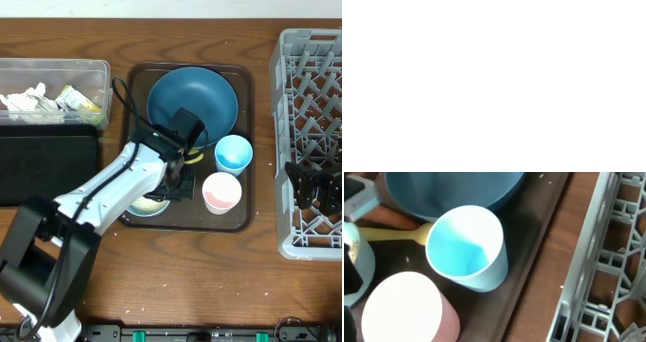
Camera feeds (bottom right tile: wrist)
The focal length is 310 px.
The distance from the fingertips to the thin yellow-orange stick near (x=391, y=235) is 13.6 in.
